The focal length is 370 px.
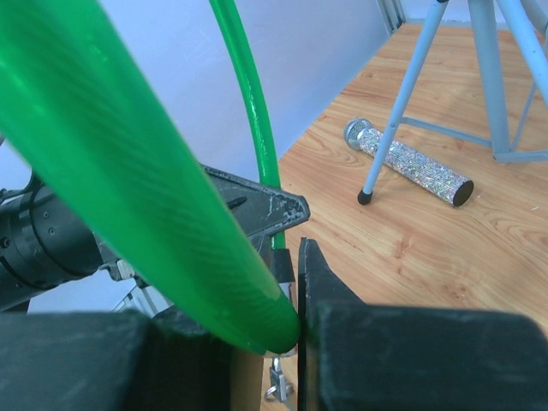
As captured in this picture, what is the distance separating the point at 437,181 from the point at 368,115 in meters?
0.234

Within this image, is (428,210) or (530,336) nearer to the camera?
(530,336)

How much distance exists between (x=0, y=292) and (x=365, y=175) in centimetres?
48.3

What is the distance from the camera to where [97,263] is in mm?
208

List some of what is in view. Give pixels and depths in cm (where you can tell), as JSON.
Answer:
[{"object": "small metal ring", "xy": [279, 386]}, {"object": "glittery cylinder", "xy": [410, 163], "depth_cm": 49.5}]

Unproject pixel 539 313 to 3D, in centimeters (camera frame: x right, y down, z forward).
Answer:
(26.8, 11.0, 35.4)

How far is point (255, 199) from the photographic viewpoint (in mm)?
205

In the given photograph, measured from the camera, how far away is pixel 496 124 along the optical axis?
1.288 ft

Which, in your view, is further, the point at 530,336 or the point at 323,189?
the point at 323,189

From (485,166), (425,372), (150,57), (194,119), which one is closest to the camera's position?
(425,372)

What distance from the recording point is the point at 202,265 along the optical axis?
0.048 meters

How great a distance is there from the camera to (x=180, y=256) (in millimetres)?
46

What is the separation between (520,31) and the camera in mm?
270

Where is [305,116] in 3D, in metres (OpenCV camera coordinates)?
(0.066, -0.186, 0.762)

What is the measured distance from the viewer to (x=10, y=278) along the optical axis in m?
0.201

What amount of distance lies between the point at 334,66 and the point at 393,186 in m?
0.345

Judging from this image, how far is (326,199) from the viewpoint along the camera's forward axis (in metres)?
0.592

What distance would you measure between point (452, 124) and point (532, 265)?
0.247 metres
